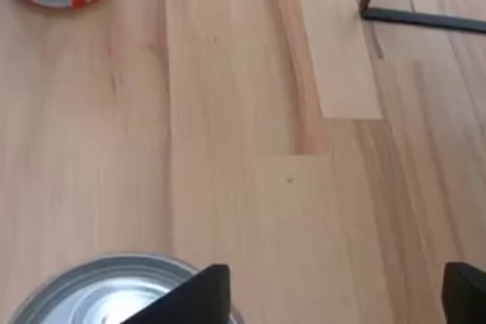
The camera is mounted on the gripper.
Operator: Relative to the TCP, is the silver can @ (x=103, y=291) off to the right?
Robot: no
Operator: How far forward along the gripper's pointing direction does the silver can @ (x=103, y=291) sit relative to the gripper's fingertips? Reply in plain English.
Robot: Looking down the gripper's axis, the fingertips are behind the silver can @ (x=103, y=291) by 6 mm.
